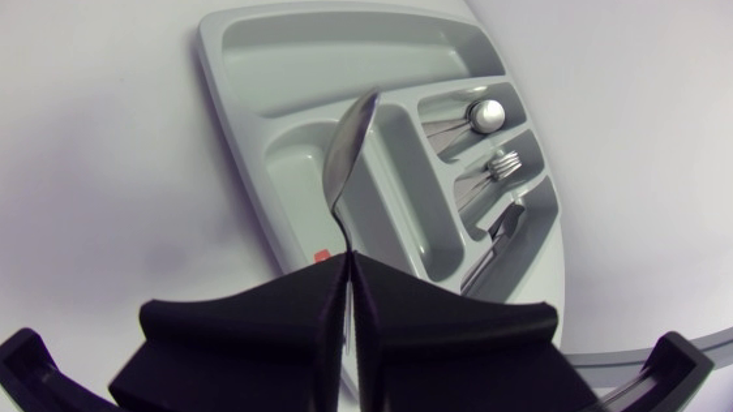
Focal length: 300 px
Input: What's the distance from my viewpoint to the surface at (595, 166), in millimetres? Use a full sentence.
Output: The surface at (595, 166) appears at a camera distance of 465 mm.
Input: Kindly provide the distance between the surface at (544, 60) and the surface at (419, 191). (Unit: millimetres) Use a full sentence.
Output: The direct distance between the surface at (544, 60) and the surface at (419, 191) works out to 474 mm.
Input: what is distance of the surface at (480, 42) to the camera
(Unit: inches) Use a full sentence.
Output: The estimated depth of the surface at (480, 42) from the camera is 13.1 in.
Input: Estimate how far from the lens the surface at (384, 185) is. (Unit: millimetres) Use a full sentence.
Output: The distance from the camera to the surface at (384, 185) is 178 mm.
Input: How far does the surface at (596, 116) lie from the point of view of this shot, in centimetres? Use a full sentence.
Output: The depth of the surface at (596, 116) is 42.5 cm.
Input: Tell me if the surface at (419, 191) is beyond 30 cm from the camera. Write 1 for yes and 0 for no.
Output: 0
